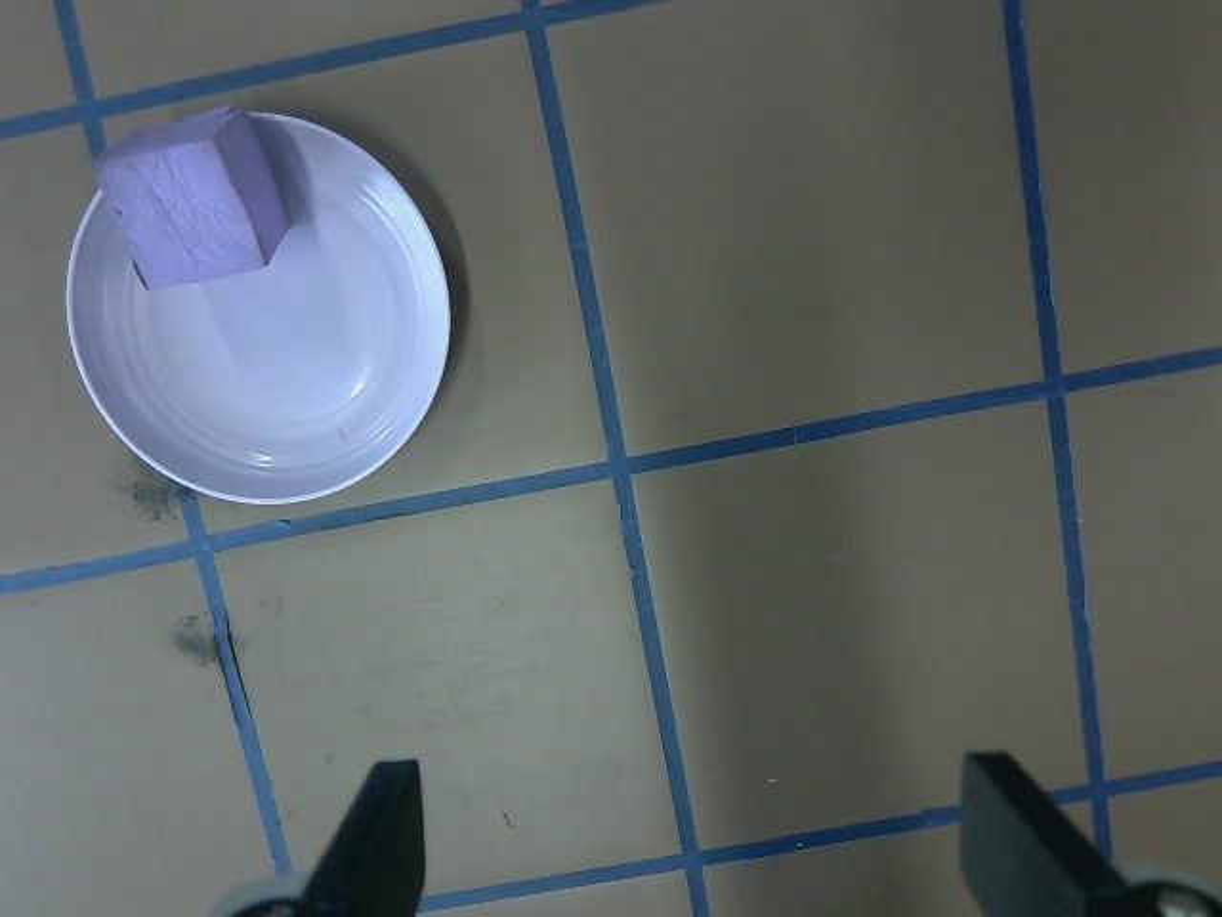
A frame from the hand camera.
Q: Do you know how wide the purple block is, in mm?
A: 74mm
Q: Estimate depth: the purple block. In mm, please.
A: 400mm
